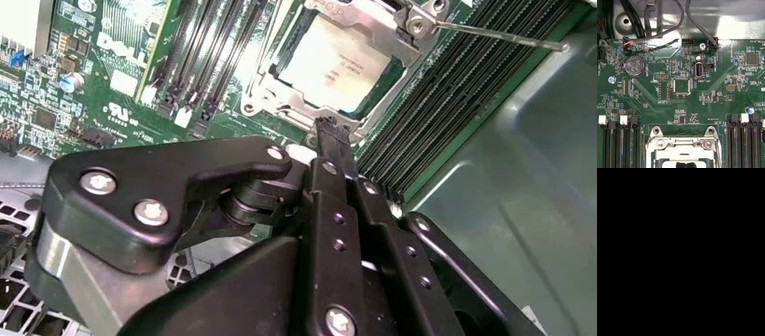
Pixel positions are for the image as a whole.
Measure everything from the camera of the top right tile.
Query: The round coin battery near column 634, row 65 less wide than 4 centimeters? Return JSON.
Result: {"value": true}
